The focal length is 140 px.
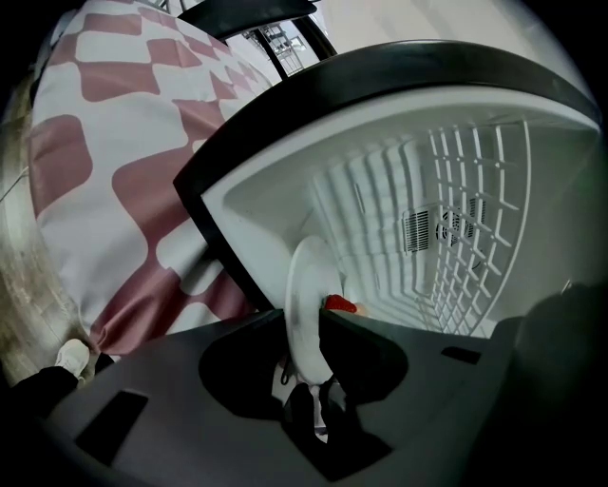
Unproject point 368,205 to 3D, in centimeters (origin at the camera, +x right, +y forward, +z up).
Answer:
(11.3, 23.7, 6.4)

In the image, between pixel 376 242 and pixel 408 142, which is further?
pixel 376 242

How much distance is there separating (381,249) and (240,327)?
285 millimetres

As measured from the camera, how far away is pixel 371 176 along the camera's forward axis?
0.21m

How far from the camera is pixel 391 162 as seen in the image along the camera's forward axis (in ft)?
0.62

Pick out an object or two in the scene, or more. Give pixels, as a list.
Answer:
- wire rack [475,238]

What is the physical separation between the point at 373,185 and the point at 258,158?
221mm

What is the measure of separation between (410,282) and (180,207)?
429mm

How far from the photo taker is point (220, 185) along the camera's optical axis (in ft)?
0.21

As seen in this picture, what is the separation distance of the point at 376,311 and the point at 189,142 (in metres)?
0.45

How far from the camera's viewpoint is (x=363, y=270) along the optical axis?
1.014 feet

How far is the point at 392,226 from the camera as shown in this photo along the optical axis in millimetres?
245

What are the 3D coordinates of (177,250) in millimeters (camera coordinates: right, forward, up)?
(-88, 81, -6)

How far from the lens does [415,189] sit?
201 millimetres

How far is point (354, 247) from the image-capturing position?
0.938 feet

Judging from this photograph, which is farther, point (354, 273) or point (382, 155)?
point (354, 273)

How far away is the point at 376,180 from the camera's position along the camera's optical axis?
0.693 ft
